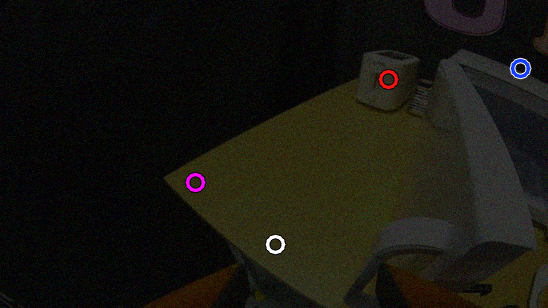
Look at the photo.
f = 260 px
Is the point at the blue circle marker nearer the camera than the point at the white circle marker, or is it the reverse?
point at the white circle marker
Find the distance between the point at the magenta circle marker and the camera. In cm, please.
40.3
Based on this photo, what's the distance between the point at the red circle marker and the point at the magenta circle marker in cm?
51.6
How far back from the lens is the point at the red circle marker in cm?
56.0
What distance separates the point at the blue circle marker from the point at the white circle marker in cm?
78.8
